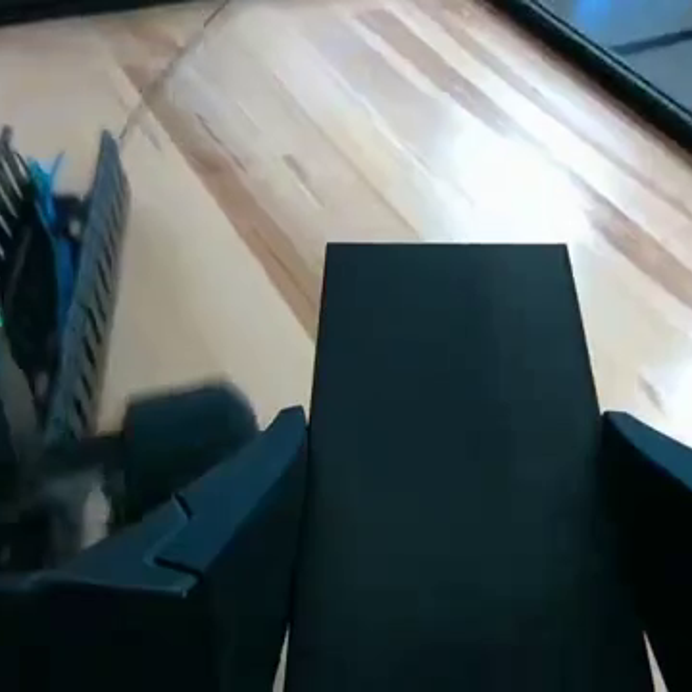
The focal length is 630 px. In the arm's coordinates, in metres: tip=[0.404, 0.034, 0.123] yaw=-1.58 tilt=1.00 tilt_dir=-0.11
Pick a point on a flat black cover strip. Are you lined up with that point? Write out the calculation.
Flat black cover strip: pixel (448, 443)
Spot straight below the gripper: (480, 448)
Error right in the picture ≈ -0.009 m
Error up in the picture ≈ -0.006 m
Picture right, in the arm's axes = (cos(yaw), sin(yaw)) = (cos(-1.58), sin(-1.58)) = (-0.009, -1.000)
Picture up, in the arm's axes = (-sin(yaw), cos(yaw)) = (1.000, -0.009)
Move = error right × picture right + error up × picture up = -0.009 × (-0.009, -1.000) + (-0.006) × (1.000, -0.009) = (-0.006, 0.009) m
Goal = tip + move = (0.404, 0.034) + (-0.006, 0.009) = (0.398, 0.043) m
Length of the move = √((-0.006)² + 0.009²) = 0.011 m
Lined up (within 0.02 m)? 0.011 < 0.02, so yes
